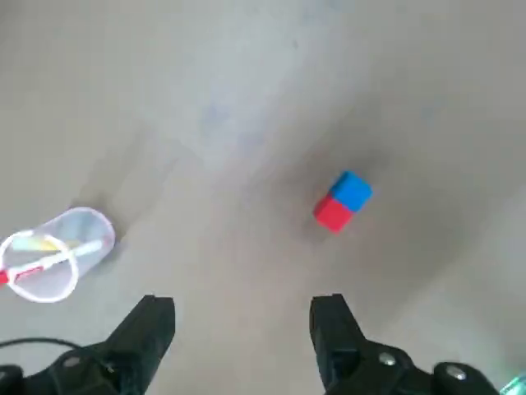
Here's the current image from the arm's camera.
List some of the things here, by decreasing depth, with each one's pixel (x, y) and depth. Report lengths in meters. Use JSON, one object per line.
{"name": "red cube", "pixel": [329, 213], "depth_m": 0.400}
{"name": "blue cube", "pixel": [349, 189], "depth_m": 0.389}
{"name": "clear plastic cup", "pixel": [74, 242], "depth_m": 0.372}
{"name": "red and white marker", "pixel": [10, 275], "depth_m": 0.351}

